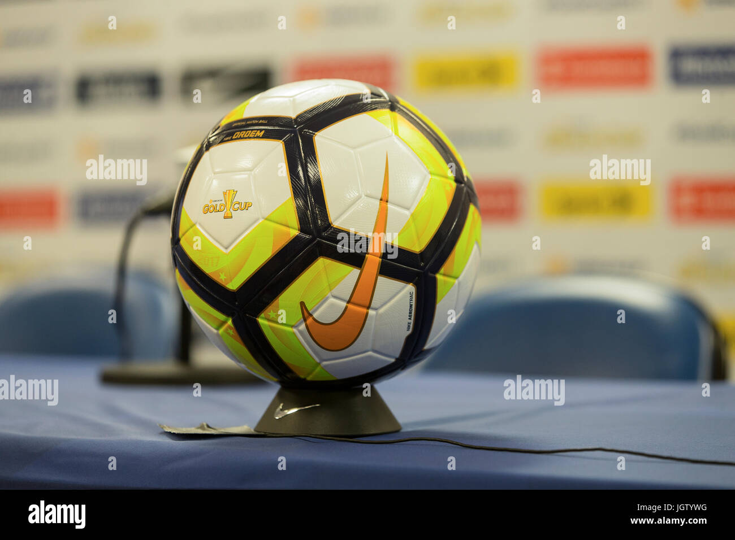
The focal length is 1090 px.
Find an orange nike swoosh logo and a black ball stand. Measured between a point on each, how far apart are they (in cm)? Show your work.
Orange nike swoosh logo: at (359, 293), depth ≈ 77.1 cm
Black ball stand: at (327, 413), depth ≈ 81.9 cm
Offset across the image ≈ 9.5 cm
Depth offset = 81.9 - 77.1 = 4.8 cm
Distance = sqrt(offset across the image^2 + depth offset^2) = sqrt(9.5^2 + 4.8^2) = 10.6 cm
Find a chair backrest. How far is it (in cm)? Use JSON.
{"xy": [584, 331], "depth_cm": 142.6}
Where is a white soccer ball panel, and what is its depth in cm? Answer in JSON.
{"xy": [301, 96], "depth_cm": 81.1}
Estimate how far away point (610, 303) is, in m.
1.411
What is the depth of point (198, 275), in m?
0.806
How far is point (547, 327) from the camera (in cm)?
144.2
